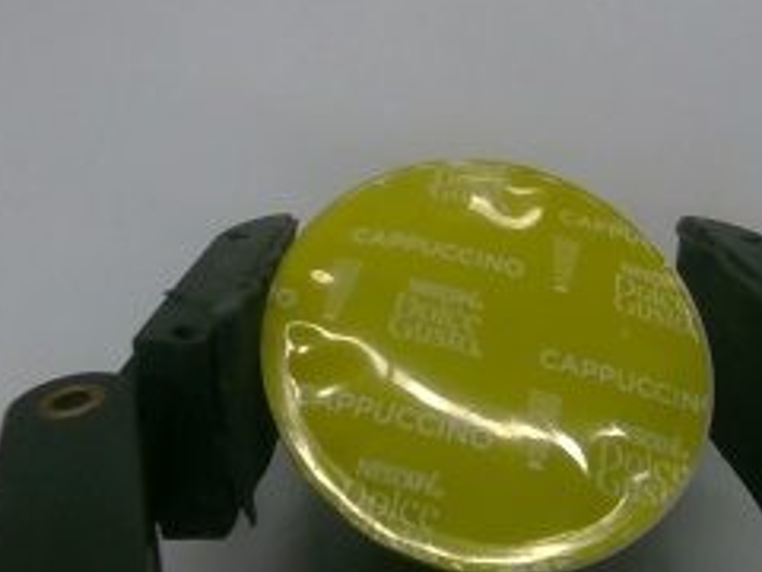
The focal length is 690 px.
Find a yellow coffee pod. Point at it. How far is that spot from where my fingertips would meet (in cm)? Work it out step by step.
Where the fingertips would meet: pixel (475, 256), depth ≈ 11.2 cm
Yellow coffee pod: pixel (490, 367), depth ≈ 6.7 cm
Forward = object depth − fingertip depth = 6.7 − 11.2 = -4.5 cm
Right of the fingertips ≈ -0.2 cm
Down from the fingertips ≈ 0.8 cm
Total distance = √(forward² + right² + down²) = √((-4.5)² + (-0.2)² + 0.8²) = 4.6 cm
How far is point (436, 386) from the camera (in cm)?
6.6
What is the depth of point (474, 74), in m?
0.163
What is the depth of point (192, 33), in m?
0.165
